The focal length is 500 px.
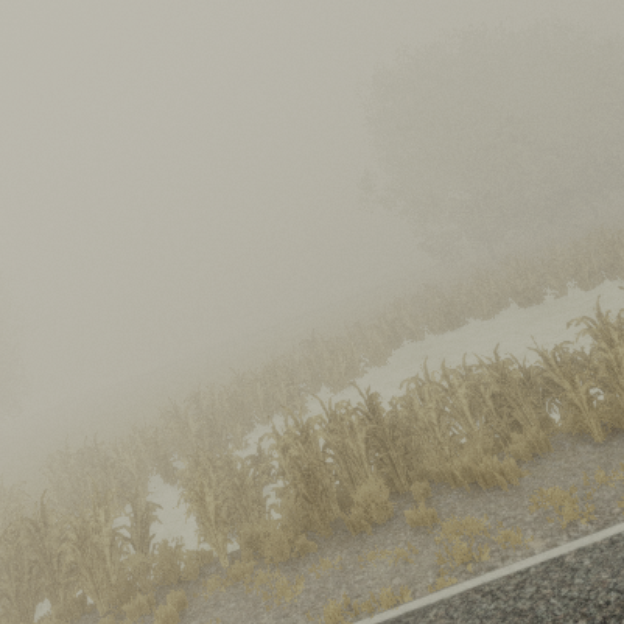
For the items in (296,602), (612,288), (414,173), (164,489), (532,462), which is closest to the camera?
(296,602)

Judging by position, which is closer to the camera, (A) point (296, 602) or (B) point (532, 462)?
(A) point (296, 602)

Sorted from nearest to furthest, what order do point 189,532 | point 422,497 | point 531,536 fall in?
point 531,536 < point 422,497 < point 189,532

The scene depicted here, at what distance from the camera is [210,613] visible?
7620mm

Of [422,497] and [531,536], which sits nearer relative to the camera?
[531,536]

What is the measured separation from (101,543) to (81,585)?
2.13 feet

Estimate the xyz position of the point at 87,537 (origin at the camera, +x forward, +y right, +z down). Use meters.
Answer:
(8.75, -3.91, 3.82)

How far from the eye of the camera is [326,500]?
856 centimetres

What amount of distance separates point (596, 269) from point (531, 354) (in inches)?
249

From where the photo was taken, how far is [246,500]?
33.9 ft

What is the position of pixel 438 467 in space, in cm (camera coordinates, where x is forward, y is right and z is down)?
(905, 206, 254)

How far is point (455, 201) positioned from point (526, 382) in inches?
1368

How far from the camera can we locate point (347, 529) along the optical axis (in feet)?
28.2

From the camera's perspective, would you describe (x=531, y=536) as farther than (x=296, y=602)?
No

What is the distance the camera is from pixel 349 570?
751 cm

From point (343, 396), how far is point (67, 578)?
39.2ft

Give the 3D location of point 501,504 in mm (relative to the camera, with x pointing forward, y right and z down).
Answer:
(7806, 2641, 2672)

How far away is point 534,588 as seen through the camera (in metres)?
5.75

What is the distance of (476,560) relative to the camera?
6.70 meters
